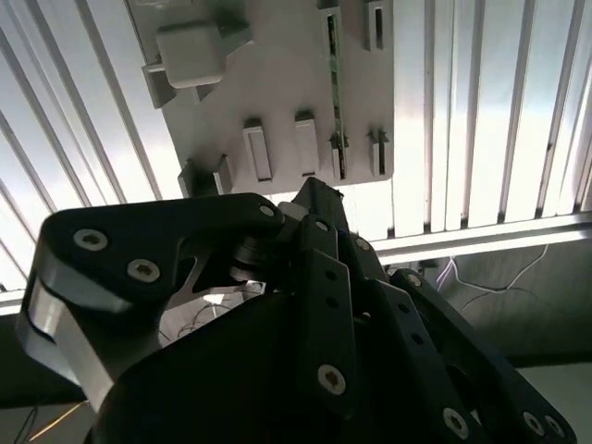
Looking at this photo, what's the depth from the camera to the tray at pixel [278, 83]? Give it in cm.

31.7 centimeters

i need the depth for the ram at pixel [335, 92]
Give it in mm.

319 millimeters

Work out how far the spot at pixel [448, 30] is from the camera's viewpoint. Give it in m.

0.300 meters

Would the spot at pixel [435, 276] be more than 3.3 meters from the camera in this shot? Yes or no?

No

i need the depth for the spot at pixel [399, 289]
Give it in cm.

10.6 centimeters

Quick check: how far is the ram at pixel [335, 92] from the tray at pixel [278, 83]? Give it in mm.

50 millimeters

